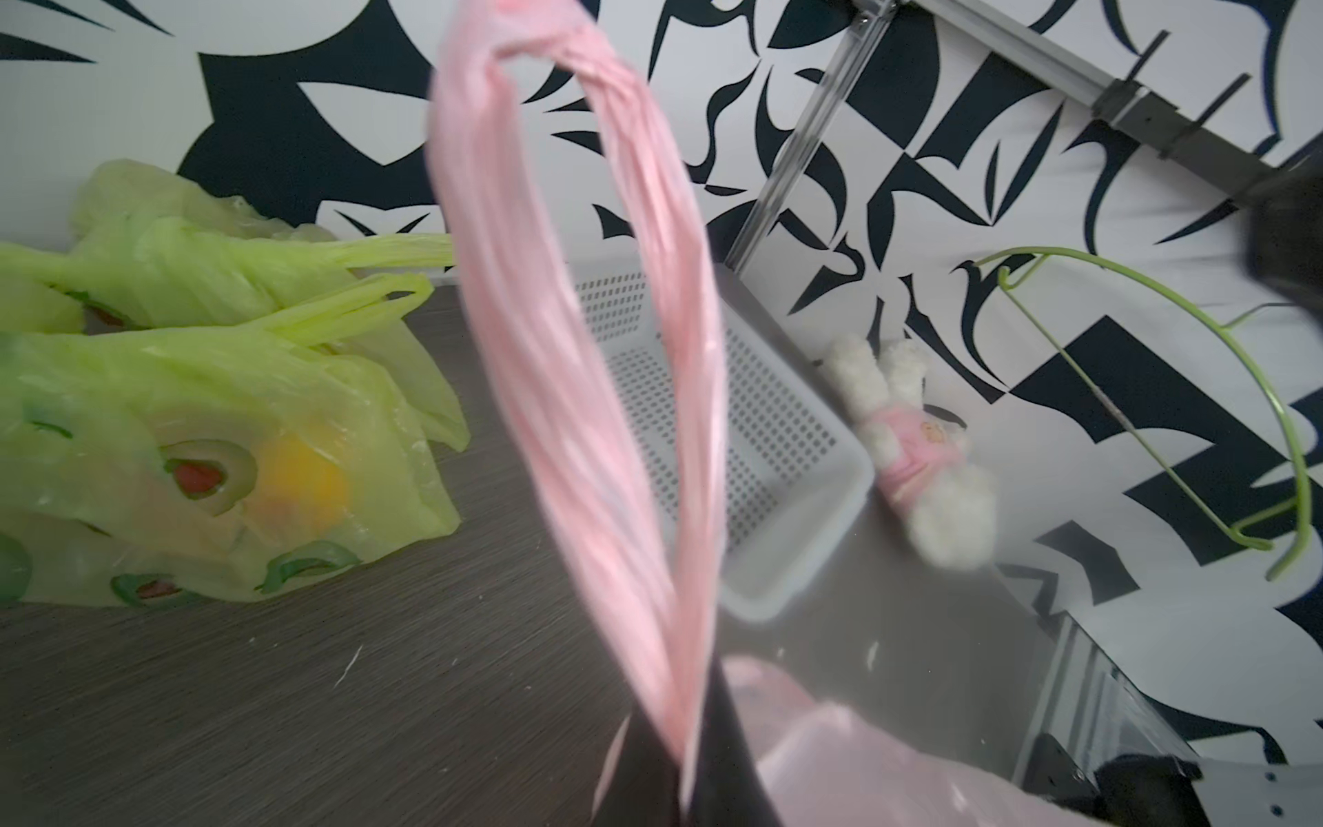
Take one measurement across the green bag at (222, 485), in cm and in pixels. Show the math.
Actual size ≈ 14.4 cm
Opposite edges: (198, 327), (240, 600)
Size in the image = √((240 − 198)² + (600 − 327)²) = 276 px
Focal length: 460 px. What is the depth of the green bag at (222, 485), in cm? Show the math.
Distance from the camera = focal length × actual size ÷ size in the image = 460 × 14.4 ÷ 276 = 24.0 cm
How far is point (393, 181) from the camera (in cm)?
46.6
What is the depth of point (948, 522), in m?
0.538
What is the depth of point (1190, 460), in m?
0.528
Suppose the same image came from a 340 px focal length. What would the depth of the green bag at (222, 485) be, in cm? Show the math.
Distance from the camera = focal length × actual size ÷ size in the image = 340 × 14.4 ÷ 276 = 17.7 cm
